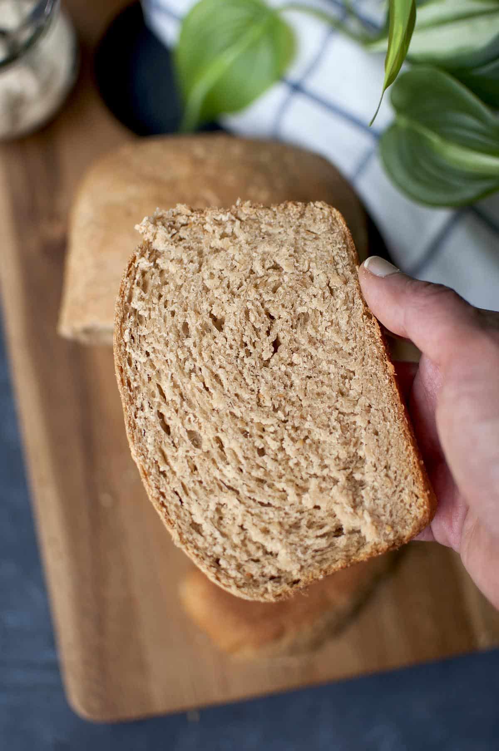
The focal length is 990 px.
in the picture how much farther away the spot at (378, 228) is than the spot at (272, 291)
=> About 9.7 centimeters.
So how far away from us is the bread slice at pixel (265, 398) in this picture?
=> It's roughly 31.6 centimeters from the lens.
Find the distance between the spot at (332, 98) and the camera.
=> Looks like 40.3 centimeters.
What's the z-distance of the spot at (276, 187) from the camera?
=> I'd say 38.5 centimeters.
Tell me the distance between the bread slice at pixel (265, 398) and the spot at (276, 187).
=> Approximately 10.6 centimeters.
What is the distance between the spot at (332, 98) and the spot at (378, 228), measured point to point?
=> About 5.7 centimeters apart.
